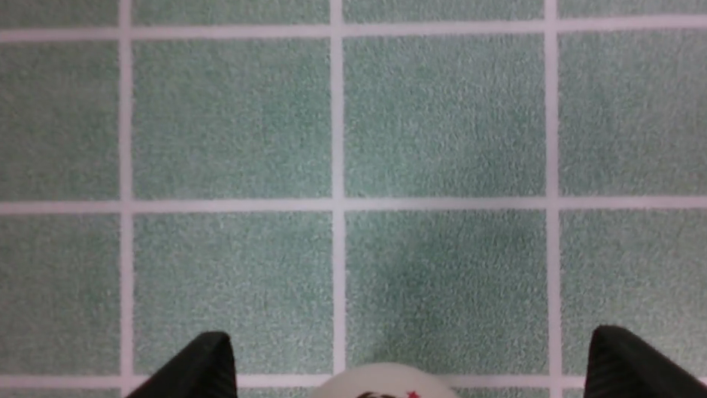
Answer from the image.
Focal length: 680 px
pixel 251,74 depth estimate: 157 millimetres
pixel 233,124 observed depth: 157 millimetres
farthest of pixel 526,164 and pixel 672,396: Pixel 526,164
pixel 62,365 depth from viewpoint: 158 millimetres
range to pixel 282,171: 155 millimetres
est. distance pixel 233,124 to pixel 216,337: 59 millimetres
